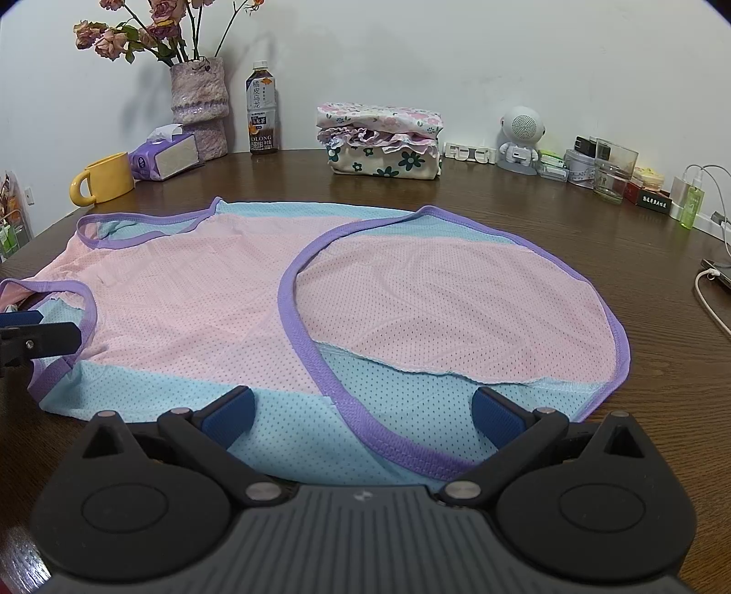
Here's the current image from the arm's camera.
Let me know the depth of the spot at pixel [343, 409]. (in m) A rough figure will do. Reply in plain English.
The spot at pixel [343, 409] appears at a camera distance of 0.15 m.
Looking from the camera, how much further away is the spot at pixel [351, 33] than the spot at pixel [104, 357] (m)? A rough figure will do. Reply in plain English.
The distance from the camera to the spot at pixel [351, 33] minus the distance to the spot at pixel [104, 357] comes out to 0.36 m.
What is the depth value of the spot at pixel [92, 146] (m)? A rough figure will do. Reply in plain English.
In this image, the depth of the spot at pixel [92, 146] is roughly 0.77 m.
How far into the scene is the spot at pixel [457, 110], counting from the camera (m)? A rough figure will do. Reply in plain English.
The spot at pixel [457, 110] has a depth from the camera of 0.59 m.
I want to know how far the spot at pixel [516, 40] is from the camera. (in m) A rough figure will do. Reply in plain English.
Seen from the camera, the spot at pixel [516, 40] lies at a depth of 0.47 m.
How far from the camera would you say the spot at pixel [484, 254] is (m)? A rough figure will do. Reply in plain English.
In camera coordinates, the spot at pixel [484, 254] has a depth of 0.28 m.
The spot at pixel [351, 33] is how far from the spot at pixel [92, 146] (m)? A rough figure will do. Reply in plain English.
As the crow flies, the spot at pixel [92, 146] to the spot at pixel [351, 33] is 0.92 m.
